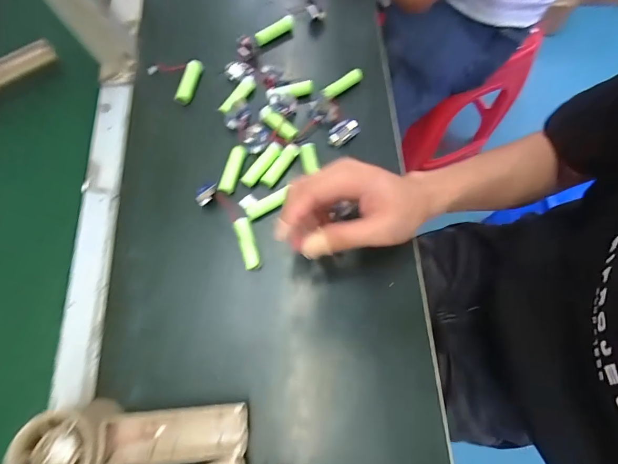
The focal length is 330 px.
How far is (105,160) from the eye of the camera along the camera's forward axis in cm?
36.1

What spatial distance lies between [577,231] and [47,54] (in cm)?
63.9

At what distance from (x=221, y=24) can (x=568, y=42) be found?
65.29 inches

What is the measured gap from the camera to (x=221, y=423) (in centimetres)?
25.8

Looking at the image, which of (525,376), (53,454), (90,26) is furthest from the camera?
(525,376)

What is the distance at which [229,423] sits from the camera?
0.257 metres

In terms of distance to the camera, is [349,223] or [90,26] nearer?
[349,223]

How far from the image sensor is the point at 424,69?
632mm

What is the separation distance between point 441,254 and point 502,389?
0.578ft

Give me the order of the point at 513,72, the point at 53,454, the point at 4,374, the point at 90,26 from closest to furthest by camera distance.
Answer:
1. the point at 53,454
2. the point at 90,26
3. the point at 4,374
4. the point at 513,72

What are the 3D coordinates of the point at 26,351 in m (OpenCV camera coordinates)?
(-0.399, 0.169, 0.463)

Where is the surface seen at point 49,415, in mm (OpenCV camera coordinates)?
(-188, 133, 237)

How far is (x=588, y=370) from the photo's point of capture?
367mm

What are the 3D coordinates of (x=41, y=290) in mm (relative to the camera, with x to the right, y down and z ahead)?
(-405, 89, 496)

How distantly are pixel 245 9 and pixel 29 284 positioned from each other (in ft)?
1.677

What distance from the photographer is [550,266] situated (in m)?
0.401

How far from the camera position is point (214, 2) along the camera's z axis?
453 mm

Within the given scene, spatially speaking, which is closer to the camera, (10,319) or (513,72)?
(10,319)

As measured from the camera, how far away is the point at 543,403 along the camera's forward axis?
0.371m

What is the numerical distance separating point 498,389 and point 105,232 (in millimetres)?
480

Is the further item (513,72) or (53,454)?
(513,72)

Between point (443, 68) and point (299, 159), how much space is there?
18.30 inches

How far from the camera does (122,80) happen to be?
0.386 m
